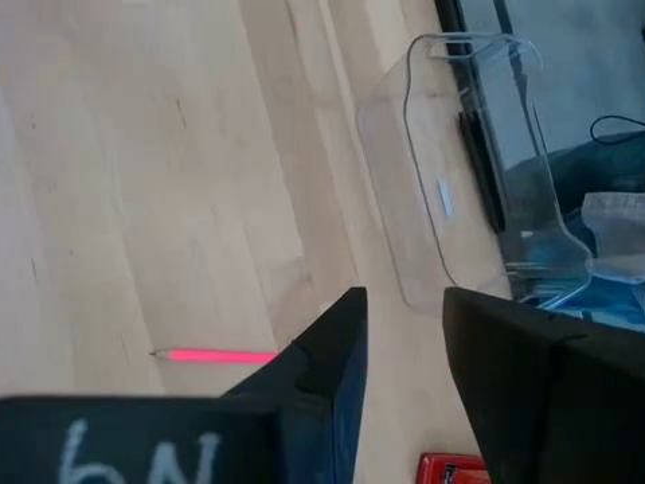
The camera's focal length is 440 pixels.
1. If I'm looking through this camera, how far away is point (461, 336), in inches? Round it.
About 4 in.
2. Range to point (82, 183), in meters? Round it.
About 0.34 m.
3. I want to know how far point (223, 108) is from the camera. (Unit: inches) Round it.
About 15 in.
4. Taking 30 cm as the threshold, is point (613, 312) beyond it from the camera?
Yes.
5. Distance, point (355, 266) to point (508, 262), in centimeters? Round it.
About 21 cm.
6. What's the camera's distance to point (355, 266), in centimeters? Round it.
About 43 cm.
